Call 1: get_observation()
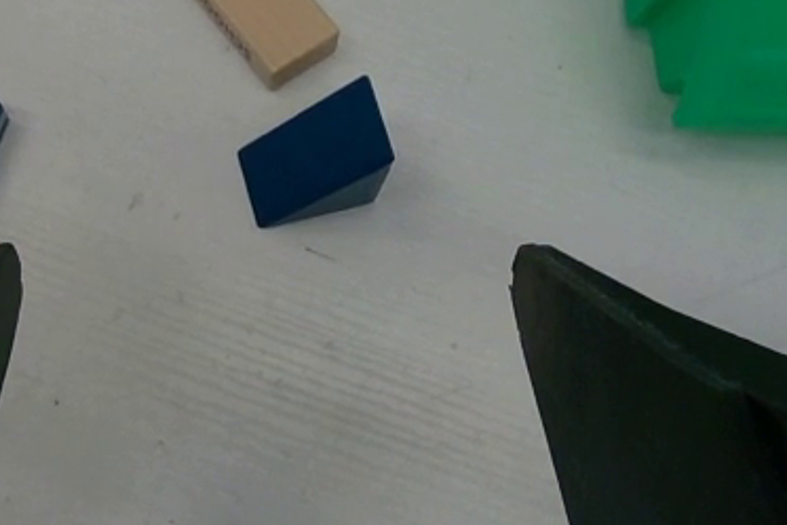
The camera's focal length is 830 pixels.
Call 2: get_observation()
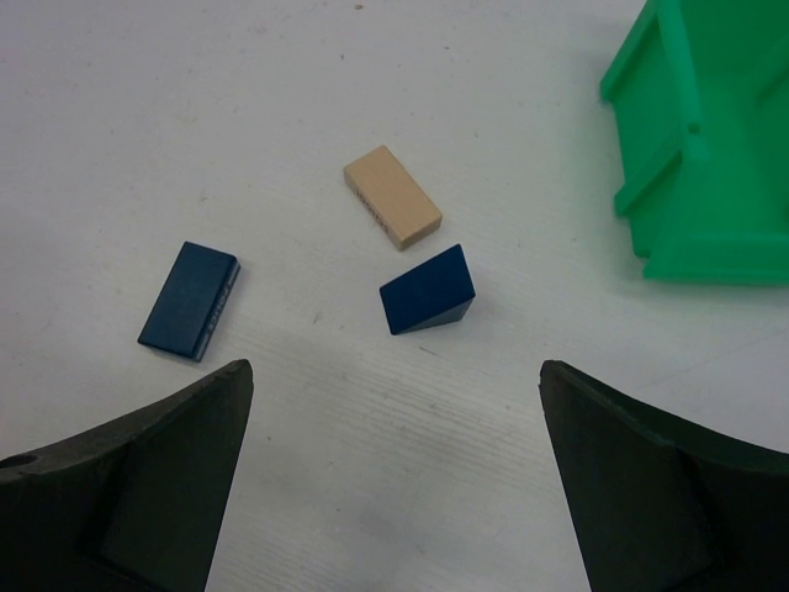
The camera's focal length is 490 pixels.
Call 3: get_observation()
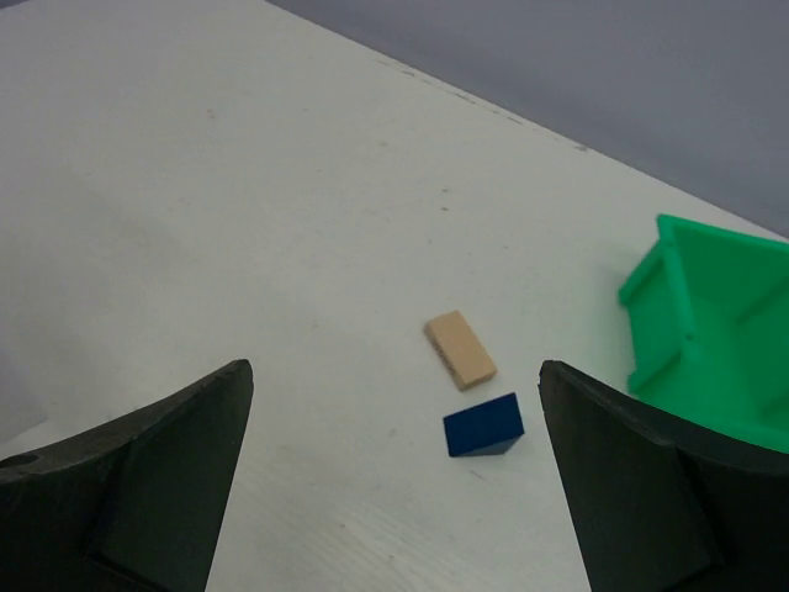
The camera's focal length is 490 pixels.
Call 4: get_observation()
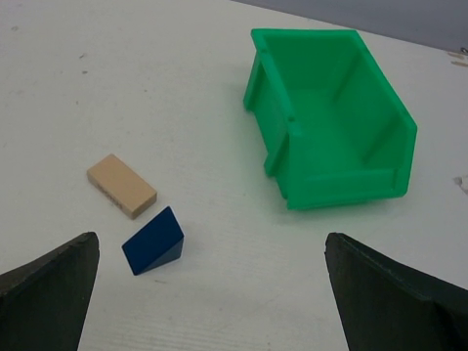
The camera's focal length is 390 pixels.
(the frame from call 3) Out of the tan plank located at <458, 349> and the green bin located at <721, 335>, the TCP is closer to the tan plank.
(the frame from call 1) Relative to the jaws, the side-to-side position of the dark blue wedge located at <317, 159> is 1.3 centimetres right.
